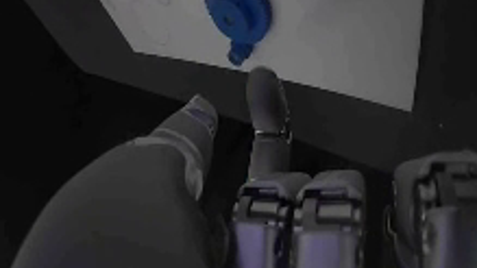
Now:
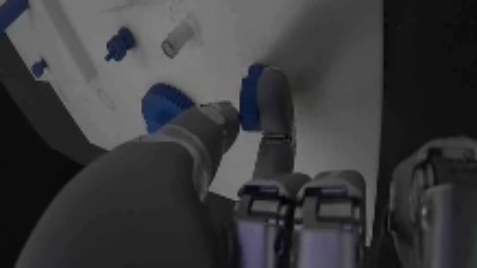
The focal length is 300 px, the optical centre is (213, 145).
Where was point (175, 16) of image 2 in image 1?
out of view
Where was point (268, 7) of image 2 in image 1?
out of view
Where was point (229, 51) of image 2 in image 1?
out of view
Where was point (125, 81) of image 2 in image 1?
out of view
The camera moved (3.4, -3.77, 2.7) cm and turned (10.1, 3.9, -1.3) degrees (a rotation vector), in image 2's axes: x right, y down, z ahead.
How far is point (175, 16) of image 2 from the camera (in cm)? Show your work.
Match in image 1: out of view, so can't triangulate
Depth ~ 16.0 cm
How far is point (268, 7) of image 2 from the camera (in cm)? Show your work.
Match in image 1: out of view, so can't triangulate
Depth ~ 12.3 cm
